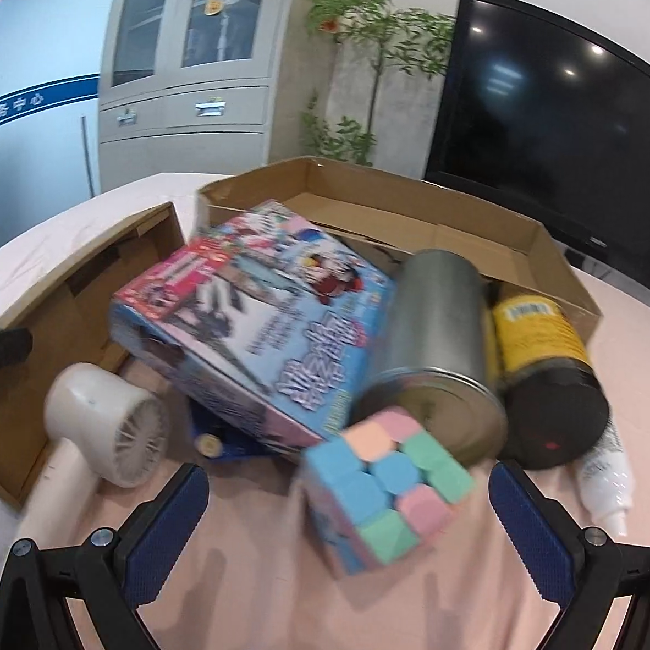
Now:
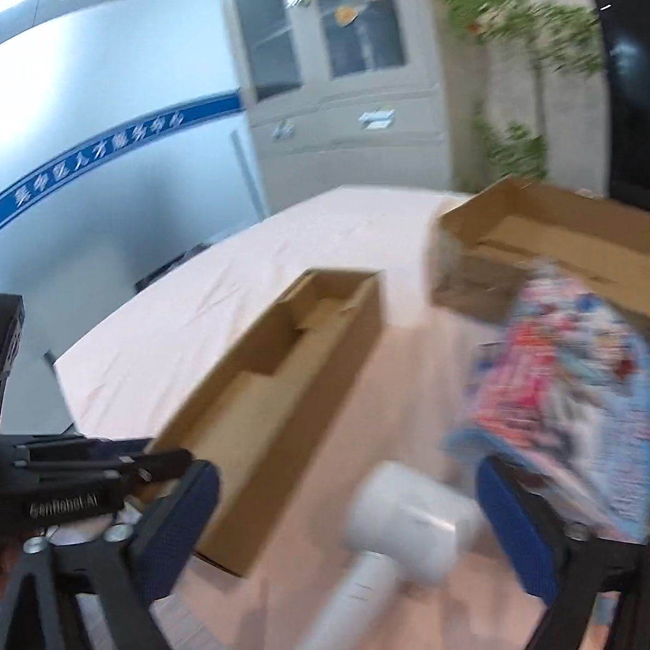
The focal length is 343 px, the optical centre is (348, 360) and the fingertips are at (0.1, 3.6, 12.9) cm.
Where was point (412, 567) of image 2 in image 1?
[82, 448]
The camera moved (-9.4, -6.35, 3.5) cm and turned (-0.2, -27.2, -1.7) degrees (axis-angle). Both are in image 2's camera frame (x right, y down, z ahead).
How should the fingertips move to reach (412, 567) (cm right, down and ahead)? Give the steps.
Match in image 1: (82, 448)
Lens distortion: too large to triangulate
Estimated depth ~ 16.1 cm
Right of the camera ~ 3.5 cm
Down from the camera ~ 11.4 cm
Offset = (right, down, depth) - fingertips = (3.5, 11.4, 16.1) - (0.1, 3.6, 12.9) = (3.4, 7.8, 3.2) cm
Between the fingers? no
